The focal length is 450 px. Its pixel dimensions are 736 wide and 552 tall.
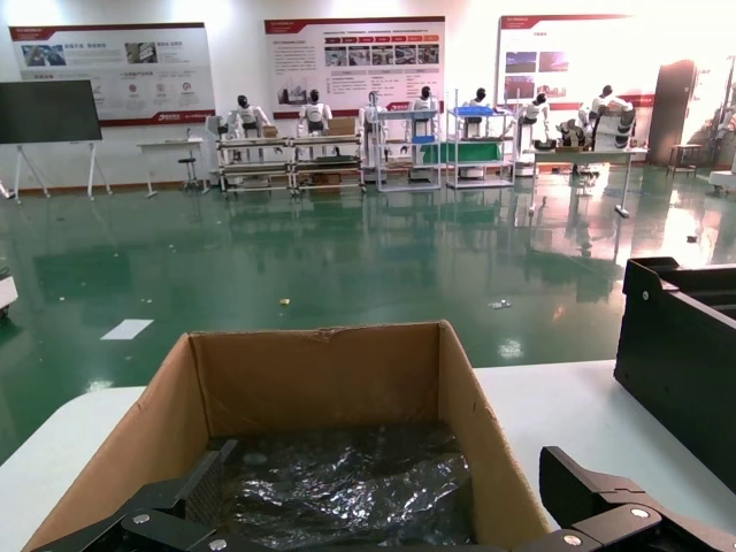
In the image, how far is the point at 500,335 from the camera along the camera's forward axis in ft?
8.14

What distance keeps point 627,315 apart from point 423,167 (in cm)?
589.5

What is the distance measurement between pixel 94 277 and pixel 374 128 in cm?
413.2

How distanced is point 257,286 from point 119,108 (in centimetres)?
456.1

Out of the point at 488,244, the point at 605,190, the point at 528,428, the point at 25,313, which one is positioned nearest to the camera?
the point at 528,428

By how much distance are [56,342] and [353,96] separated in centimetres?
516.7

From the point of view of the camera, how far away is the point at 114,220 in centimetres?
523.1

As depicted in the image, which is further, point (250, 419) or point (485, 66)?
point (485, 66)

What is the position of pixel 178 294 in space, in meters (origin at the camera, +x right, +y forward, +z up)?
(-1.319, 3.189, -0.150)

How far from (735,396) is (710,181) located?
648.0 cm

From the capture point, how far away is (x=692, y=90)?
18.592 feet

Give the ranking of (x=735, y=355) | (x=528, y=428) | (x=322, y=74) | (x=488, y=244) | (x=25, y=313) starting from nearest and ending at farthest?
(x=735, y=355) → (x=528, y=428) → (x=25, y=313) → (x=488, y=244) → (x=322, y=74)

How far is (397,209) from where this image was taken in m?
5.32

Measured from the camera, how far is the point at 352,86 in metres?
6.48

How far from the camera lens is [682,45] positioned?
231.01 inches

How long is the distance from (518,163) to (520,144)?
0.875ft

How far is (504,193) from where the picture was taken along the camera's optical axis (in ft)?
19.34

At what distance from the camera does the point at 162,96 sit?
6.19m

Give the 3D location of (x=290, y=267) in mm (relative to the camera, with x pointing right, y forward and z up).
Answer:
(-598, 3621, 52)

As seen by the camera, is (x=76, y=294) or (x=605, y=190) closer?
(x=76, y=294)

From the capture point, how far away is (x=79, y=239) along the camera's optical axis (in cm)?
452.1

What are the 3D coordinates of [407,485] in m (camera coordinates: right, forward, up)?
(0.033, 0.347, -0.164)

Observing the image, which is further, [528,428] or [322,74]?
[322,74]
